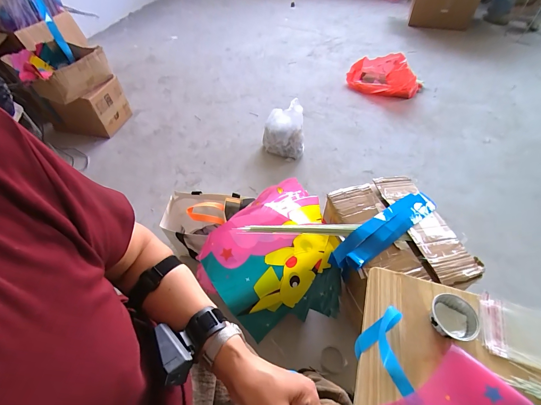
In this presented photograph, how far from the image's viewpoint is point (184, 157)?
1699 millimetres

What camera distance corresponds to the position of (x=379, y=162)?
1641 mm

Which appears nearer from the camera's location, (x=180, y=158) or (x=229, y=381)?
(x=229, y=381)

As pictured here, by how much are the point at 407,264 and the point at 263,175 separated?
3.001 ft

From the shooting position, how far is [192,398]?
40.4cm

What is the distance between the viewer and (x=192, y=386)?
42.0 cm

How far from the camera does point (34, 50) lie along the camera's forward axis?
63.62 inches

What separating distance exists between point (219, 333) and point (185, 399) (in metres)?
0.136

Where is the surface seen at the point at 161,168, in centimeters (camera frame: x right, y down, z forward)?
(-65.9, -20.7, 168.9)

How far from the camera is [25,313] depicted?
7.18 inches

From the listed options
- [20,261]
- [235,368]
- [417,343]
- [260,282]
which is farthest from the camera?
[260,282]

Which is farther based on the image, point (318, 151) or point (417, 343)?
point (318, 151)

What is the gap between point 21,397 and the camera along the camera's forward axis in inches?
6.68

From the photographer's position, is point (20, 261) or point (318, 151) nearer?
point (20, 261)

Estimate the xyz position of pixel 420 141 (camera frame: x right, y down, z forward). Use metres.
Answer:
(0.964, -0.389, 1.792)

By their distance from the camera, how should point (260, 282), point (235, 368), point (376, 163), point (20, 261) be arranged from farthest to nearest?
point (376, 163) > point (260, 282) > point (235, 368) > point (20, 261)

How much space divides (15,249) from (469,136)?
2.254 meters

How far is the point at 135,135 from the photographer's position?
1.873m

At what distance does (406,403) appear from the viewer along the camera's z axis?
1.532ft

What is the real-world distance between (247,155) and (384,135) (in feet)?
2.999

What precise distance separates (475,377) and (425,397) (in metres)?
0.093

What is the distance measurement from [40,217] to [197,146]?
1573mm

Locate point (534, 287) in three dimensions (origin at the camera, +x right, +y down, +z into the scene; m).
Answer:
(1.109, 0.360, 1.173)
